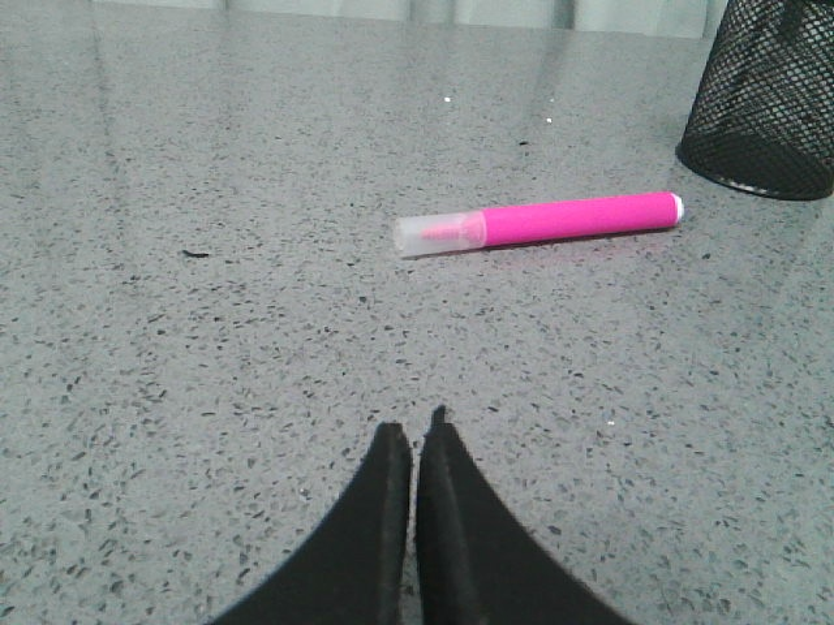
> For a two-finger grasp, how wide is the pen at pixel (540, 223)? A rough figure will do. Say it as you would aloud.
sixteen millimetres
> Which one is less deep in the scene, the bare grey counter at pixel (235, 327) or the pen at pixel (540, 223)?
the bare grey counter
